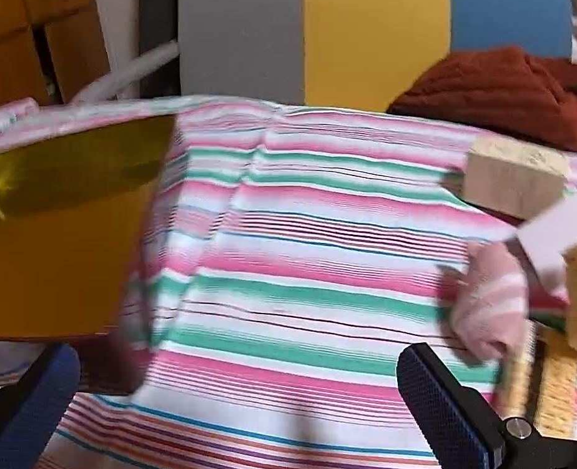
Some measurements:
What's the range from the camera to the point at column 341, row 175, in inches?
approximately 13.9 inches

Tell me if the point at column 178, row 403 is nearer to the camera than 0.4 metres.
yes

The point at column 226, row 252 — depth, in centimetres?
approximately 27.2 centimetres

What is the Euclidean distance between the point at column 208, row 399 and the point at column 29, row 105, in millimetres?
approximately 724 millimetres

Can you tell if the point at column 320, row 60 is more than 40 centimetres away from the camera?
yes

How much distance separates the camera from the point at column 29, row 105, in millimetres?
approximately 610 millimetres

